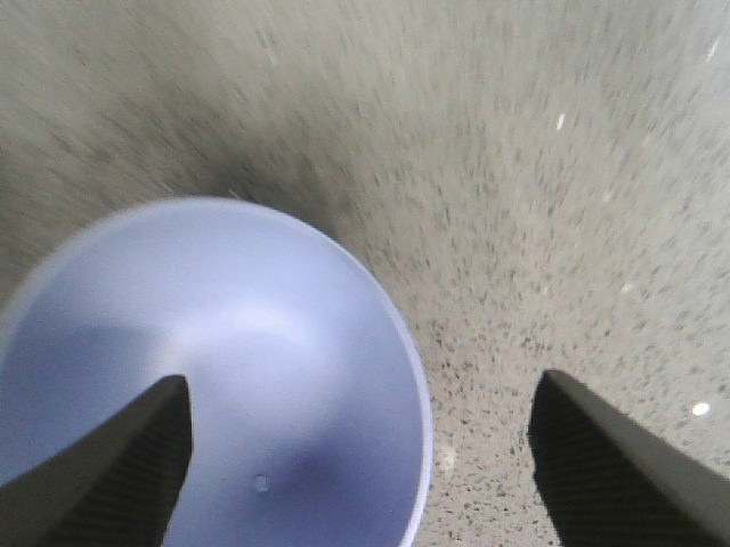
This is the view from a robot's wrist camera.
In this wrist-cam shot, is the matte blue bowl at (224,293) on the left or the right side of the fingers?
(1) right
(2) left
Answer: (2) left
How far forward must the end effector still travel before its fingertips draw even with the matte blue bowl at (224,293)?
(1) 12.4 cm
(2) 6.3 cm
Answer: (1) 12.4 cm
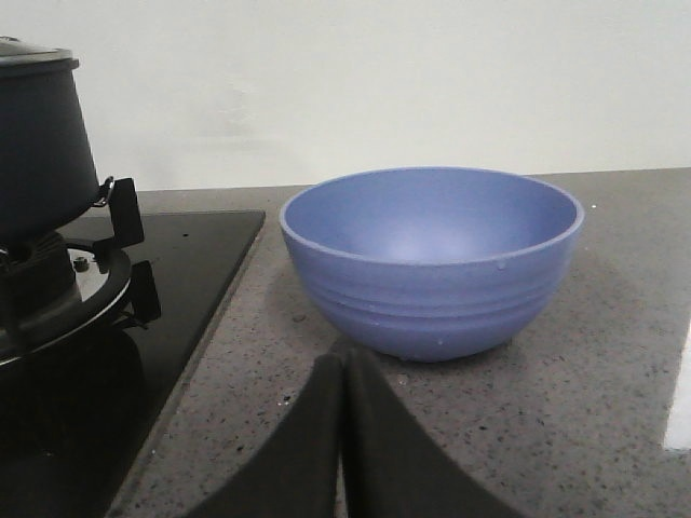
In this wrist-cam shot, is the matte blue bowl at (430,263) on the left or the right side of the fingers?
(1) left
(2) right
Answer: (2) right
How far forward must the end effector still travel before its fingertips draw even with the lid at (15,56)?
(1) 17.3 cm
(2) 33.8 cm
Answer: (1) 17.3 cm
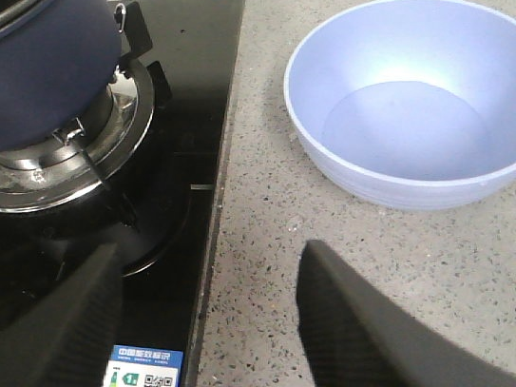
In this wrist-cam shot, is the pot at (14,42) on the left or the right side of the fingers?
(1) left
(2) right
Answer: (1) left
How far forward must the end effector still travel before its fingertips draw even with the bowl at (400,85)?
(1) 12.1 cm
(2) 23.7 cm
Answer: (2) 23.7 cm
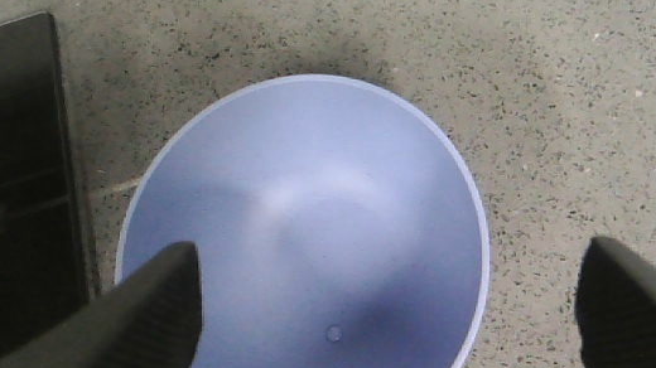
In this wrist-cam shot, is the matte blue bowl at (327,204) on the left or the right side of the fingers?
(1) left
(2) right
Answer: (1) left
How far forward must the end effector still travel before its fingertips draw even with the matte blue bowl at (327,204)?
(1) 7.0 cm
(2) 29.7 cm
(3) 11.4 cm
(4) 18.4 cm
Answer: (4) 18.4 cm
